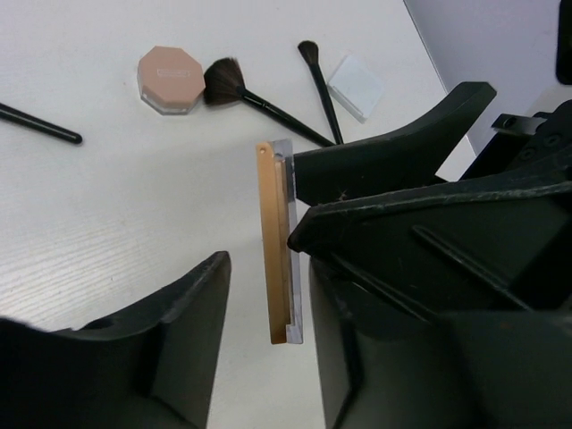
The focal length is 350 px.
**What's the depth of the spot at <203, 407> in this frame?
[A] 6.9 cm
[B] 9.9 cm**
[B] 9.9 cm

**What's the depth of the spot at <276, 232> in this frame?
[A] 41.1 cm
[B] 21.2 cm
[C] 11.0 cm
[D] 79.5 cm**
[C] 11.0 cm

**What's the depth of the spot at <357, 116> in this frame?
[A] 27.2 cm
[B] 15.2 cm
[C] 48.7 cm**
[C] 48.7 cm

